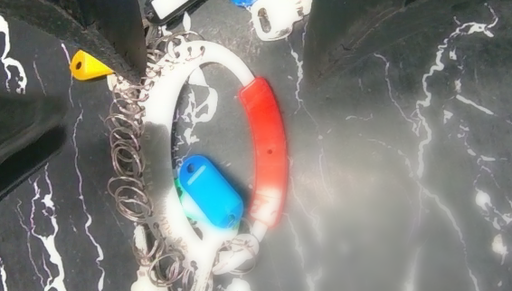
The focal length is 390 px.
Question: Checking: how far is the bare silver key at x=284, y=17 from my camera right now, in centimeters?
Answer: about 21.3 cm

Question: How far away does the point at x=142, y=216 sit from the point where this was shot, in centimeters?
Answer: about 24.3 cm

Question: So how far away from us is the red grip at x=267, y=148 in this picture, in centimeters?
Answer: about 21.6 cm

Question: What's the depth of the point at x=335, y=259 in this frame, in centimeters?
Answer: about 21.4 cm

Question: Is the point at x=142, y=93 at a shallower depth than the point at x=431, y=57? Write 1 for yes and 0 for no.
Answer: 0

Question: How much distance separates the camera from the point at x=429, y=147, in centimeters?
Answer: about 20.0 cm

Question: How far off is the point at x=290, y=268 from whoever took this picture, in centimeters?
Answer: about 22.0 cm

